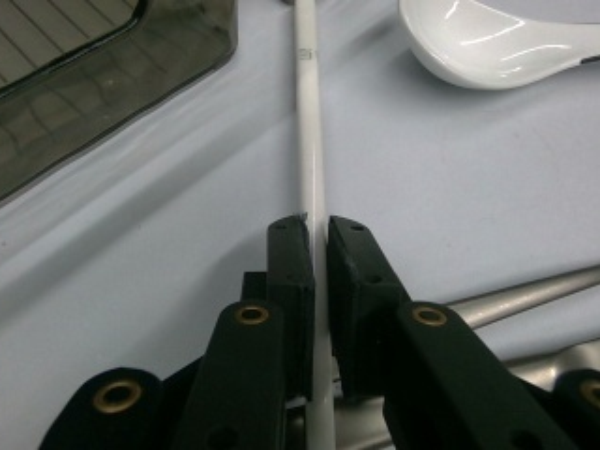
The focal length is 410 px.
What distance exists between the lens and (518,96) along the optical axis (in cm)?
15.1

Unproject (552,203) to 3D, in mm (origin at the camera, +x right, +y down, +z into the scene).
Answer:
(81, -7, 134)

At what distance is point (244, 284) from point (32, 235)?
7.0 centimetres

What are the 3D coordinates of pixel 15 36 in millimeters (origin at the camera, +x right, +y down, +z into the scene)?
(-100, -67, 138)

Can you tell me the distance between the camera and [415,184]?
0.431ft

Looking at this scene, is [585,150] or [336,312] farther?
[585,150]

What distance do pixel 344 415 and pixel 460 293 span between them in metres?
0.05

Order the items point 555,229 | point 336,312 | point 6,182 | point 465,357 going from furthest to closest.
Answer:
point 555,229 > point 6,182 > point 336,312 > point 465,357

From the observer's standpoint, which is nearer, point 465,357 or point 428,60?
point 465,357

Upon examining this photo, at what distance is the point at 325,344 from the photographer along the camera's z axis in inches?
3.55

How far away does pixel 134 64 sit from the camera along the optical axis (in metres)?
0.11

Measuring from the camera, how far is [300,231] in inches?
3.74

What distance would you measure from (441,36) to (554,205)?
2.59 inches

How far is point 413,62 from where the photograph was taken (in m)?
0.15

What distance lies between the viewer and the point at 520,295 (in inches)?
4.67

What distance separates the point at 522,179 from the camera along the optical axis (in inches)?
5.37

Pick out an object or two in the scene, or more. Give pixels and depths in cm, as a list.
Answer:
- white chopstick (312,141): 13.2 cm

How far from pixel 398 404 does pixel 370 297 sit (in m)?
0.02
